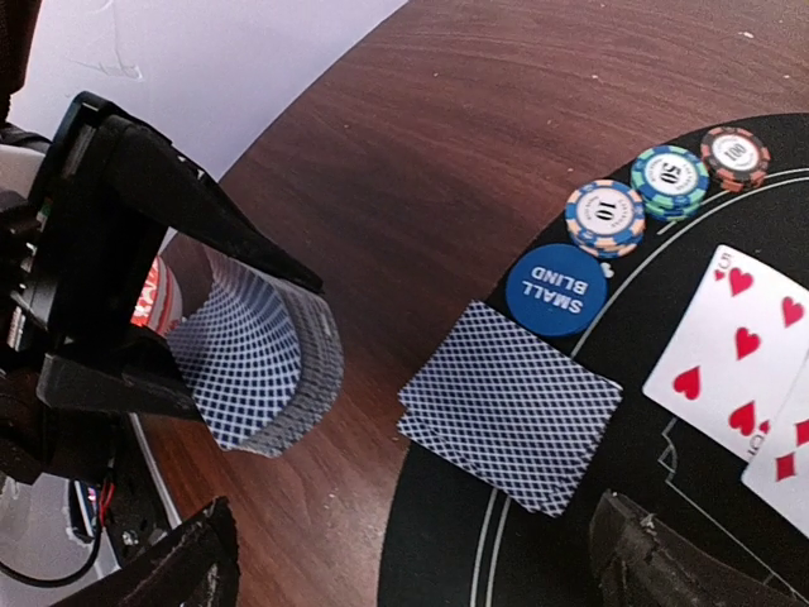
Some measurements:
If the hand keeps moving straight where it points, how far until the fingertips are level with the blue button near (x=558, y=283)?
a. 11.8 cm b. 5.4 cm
a. 11.8 cm
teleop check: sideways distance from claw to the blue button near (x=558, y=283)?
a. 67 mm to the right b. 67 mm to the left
a. 67 mm to the right
